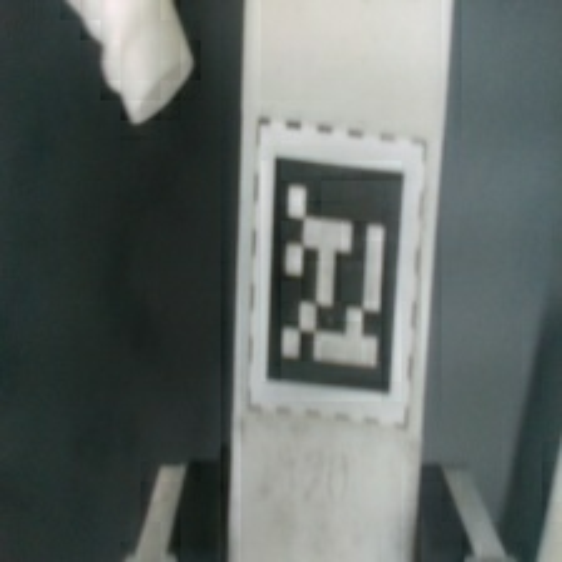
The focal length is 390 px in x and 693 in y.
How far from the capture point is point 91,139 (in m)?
0.125

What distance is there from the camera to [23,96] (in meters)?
0.122

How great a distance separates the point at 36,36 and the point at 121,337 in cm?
5.8

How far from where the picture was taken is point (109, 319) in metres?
0.131

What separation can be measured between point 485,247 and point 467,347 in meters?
0.022

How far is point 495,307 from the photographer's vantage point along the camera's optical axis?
5.78 inches

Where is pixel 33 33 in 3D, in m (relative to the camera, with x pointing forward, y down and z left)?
(0.121, -0.042, 0.077)

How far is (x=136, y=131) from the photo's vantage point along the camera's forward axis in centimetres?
12.7

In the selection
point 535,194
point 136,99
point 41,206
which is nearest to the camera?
point 136,99

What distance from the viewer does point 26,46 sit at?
12.1 centimetres

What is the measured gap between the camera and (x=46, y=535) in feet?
0.438

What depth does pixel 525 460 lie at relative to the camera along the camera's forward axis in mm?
153

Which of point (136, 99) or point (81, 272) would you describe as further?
point (81, 272)

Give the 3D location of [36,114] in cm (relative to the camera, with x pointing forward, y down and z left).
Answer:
(12.3, -2.8, 7.7)

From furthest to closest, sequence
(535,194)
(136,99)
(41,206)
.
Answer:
(535,194)
(41,206)
(136,99)

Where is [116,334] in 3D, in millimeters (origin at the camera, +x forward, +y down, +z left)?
(131, 11, 56)

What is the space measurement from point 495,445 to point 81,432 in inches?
5.84

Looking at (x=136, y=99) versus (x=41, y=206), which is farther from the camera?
(x=41, y=206)

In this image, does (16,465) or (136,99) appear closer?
(136,99)

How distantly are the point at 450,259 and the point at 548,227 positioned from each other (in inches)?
1.53

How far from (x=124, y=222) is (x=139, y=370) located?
2.8cm

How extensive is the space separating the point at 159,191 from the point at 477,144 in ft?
0.363

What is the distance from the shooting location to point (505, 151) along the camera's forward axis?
14.3cm
